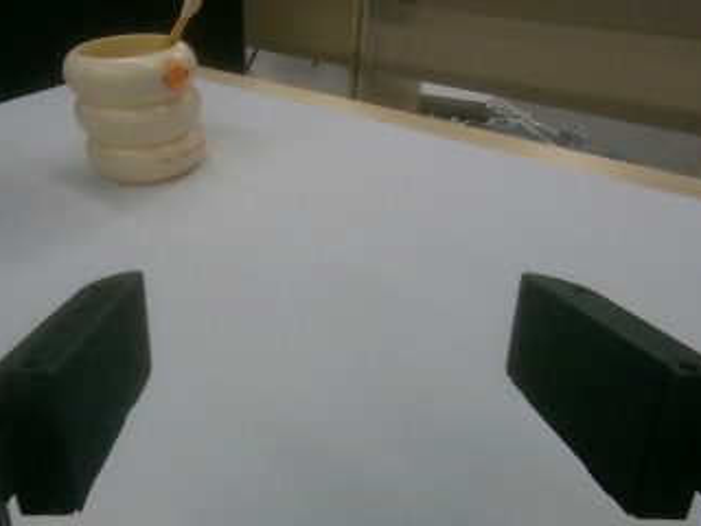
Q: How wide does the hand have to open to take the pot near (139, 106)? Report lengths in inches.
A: 3.9 inches.
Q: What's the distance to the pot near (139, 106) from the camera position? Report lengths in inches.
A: 14.0 inches.
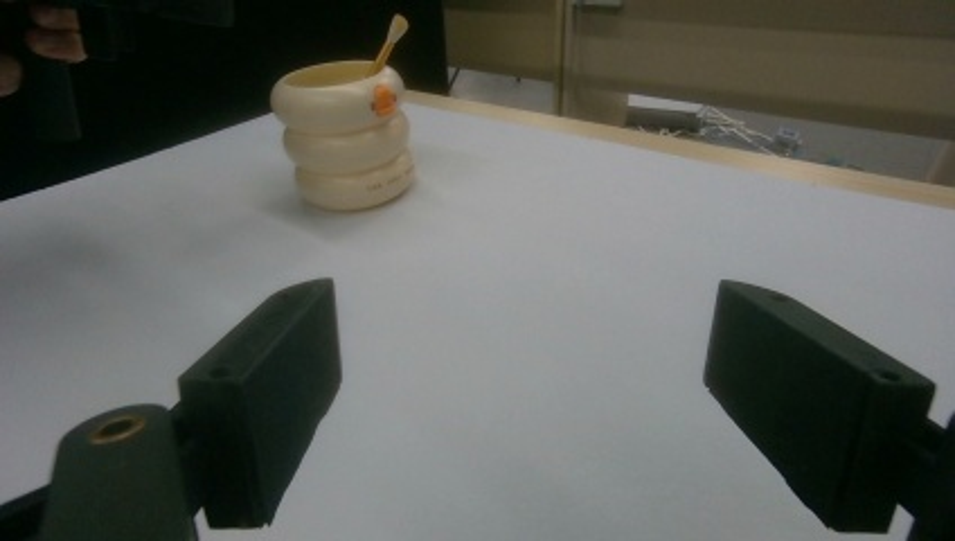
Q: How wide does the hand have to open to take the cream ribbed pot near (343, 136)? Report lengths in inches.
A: 3.8 inches.
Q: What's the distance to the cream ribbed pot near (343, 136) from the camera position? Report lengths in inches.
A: 14.3 inches.
